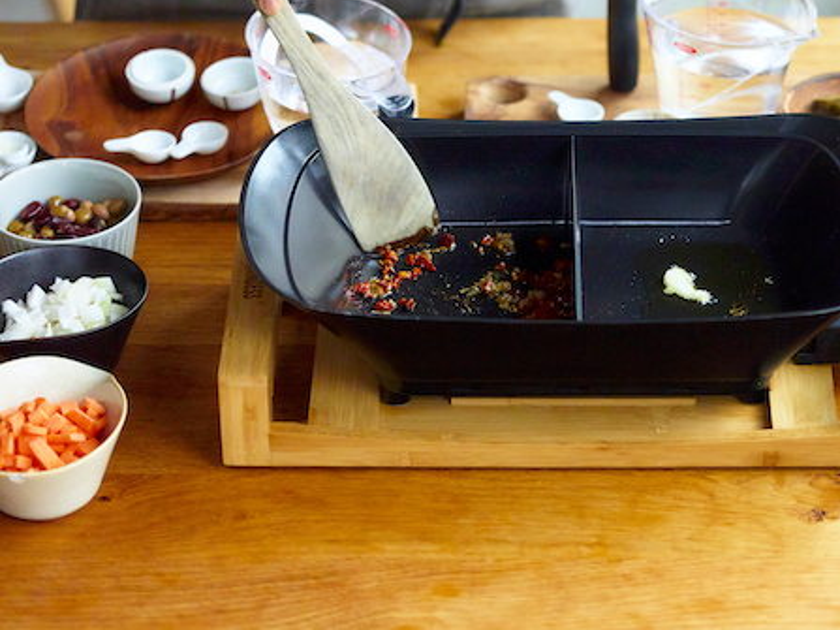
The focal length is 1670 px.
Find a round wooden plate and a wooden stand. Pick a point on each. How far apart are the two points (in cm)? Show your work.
Round wooden plate: at (117, 111), depth: about 132.4 cm
Wooden stand: at (562, 422), depth: about 106.2 cm
Offset in the image plane: about 41.8 cm
Depth offset = 132.4 - 106.2 = 26.2 cm
Distance = sqrt(offset in the image plane^2 + depth offset^2) = sqrt(41.8^2 + 26.2^2) = 49.3 cm
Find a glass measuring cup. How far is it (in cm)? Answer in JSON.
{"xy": [709, 34], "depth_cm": 135.0}
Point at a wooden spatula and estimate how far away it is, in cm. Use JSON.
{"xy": [352, 138], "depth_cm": 109.5}
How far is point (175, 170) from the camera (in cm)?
125.4
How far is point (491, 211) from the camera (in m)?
1.17
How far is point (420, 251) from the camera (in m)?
1.13
